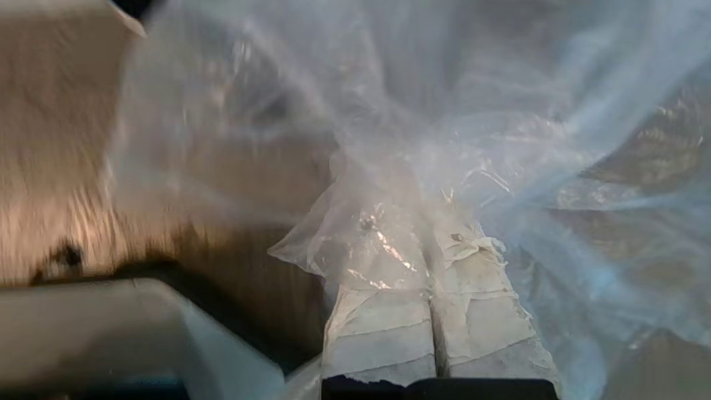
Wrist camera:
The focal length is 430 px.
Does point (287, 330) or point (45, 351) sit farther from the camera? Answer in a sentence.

Of point (287, 330) and point (45, 351), the camera is farther from point (287, 330).

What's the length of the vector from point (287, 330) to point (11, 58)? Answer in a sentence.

The real-world distance between point (287, 330) and point (11, 58) is approximately 61.3 cm.

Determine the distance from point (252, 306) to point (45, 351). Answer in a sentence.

Point (45, 351) lies at a distance from point (252, 306) of about 28.7 cm.

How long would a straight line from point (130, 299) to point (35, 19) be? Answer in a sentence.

In the real scene, point (130, 299) and point (35, 19) are separated by 55.1 cm, point to point.

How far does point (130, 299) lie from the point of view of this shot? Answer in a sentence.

Relative to the camera, point (130, 299) sits at a depth of 43.4 cm.

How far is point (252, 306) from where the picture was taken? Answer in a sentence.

Along the camera's viewing axis, point (252, 306) is 68.6 cm out.

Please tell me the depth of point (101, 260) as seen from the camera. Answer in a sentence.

Point (101, 260) sits 69.9 cm from the camera.

